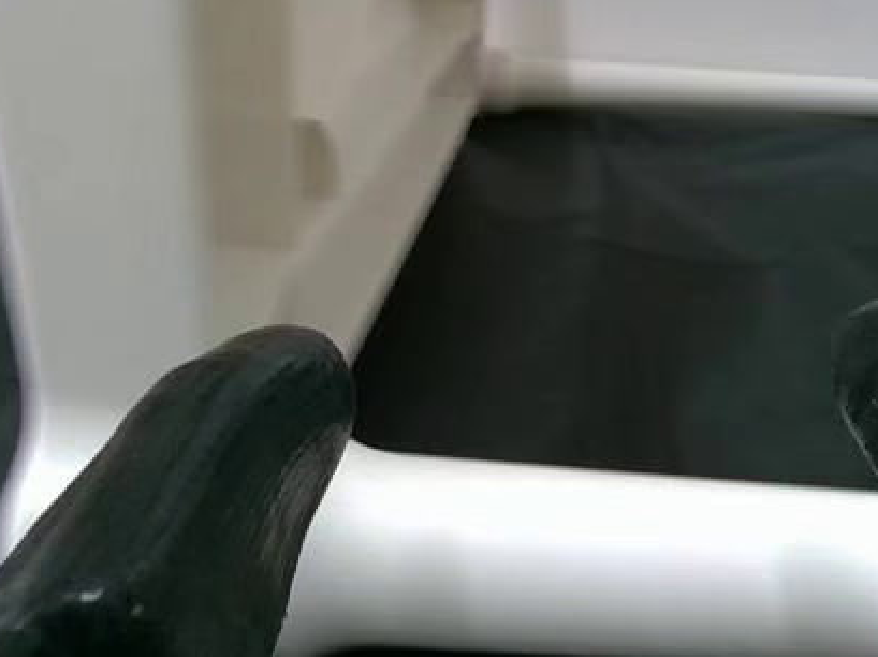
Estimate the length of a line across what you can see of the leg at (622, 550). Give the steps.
Real size ~ 3.5 cm
Edge pixels: (621, 655), (624, 472)
Size in pixels = sqrt((624 - 621)**2 + (655 - 472)**2) = 183 px
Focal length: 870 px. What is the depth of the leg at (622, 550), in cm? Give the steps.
Distance = focal length * real size / size in pixels = 870 * 3.5 / 183 = 16.6 cm
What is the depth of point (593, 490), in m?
0.18
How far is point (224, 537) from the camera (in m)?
0.07
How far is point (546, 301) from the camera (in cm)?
33.2
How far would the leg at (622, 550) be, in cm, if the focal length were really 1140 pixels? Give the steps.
Distance = focal length * real size / size in pixels = 1140 * 3.5 / 183 = 21.8 cm
